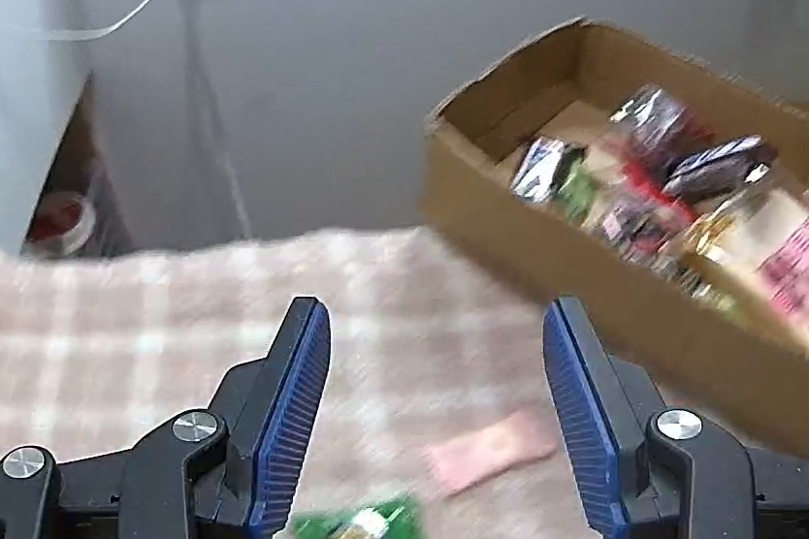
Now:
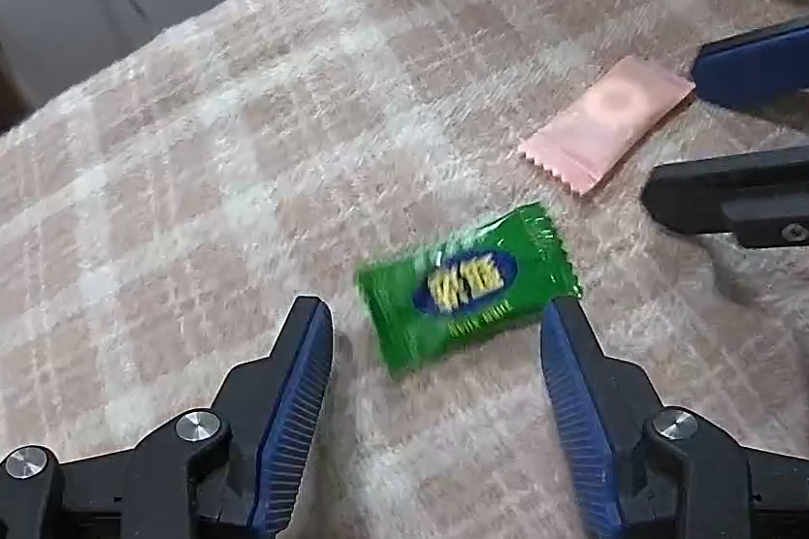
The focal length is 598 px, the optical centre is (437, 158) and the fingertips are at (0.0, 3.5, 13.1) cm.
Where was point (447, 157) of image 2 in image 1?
[380, 438]
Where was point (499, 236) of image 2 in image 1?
[385, 507]
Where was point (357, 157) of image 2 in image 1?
[328, 413]
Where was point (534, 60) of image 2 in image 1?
[464, 392]
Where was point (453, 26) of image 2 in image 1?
[424, 344]
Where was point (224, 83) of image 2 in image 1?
[262, 320]
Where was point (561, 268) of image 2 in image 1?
[414, 531]
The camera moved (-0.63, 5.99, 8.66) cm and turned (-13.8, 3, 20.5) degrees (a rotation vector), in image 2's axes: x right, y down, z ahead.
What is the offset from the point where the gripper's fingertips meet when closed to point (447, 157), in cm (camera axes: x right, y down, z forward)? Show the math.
Match in image 1: (380, 438)
Lens distortion: too large to triangulate
Depth by eye: about 15.1 cm
Right of the camera = (x - centre x) * depth / focal length = (447 - 437) * 15.1 / 598 = 0.3 cm
Down from the camera = (y - centre y) * depth / focal length = (157 - 158) * 15.1 / 598 = 0.0 cm
From the fingertips = (right, down, depth) - fingertips = (0.3, 0.0, 15.1) - (0.0, 3.5, 13.1) = (0.3, -3.5, 2.0) cm
Between the fingers? no
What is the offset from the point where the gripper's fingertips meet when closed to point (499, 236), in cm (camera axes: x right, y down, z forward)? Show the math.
Match in image 1: (385, 507)
Lens distortion: too large to triangulate
Depth by eye: about 13.0 cm
Right of the camera = (x - centre x) * depth / focal length = (499 - 437) * 13.0 / 598 = 1.3 cm
Down from the camera = (y - centre y) * depth / focal length = (236 - 158) * 13.0 / 598 = 1.7 cm
From the fingertips = (right, down, depth) - fingertips = (1.3, 1.7, 13.0) - (0.0, 3.5, 13.1) = (1.3, -1.8, -0.1) cm
Between the fingers? maybe
